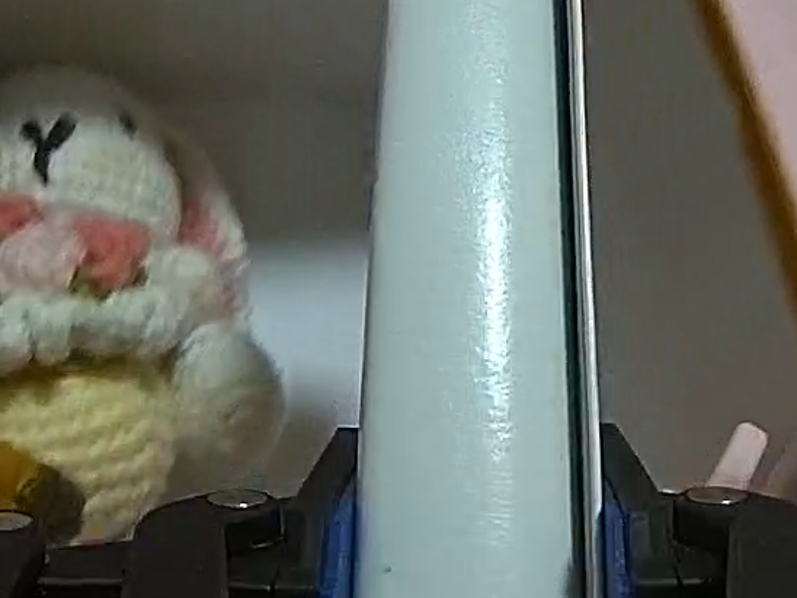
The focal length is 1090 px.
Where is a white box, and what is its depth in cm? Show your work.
Location: (471, 271)
Endpoints: (366, 325), (594, 329)
Span in the image = √((594 − 366)² + (329 − 325)²) = 228 px
True span ≈ 2.7 cm
Distance = focal length × true span / span in the image = 1090 × 2.7 / 228 = 12.9 cm
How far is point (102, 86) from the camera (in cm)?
22.4
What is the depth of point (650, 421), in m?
0.274
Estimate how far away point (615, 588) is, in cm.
10.4
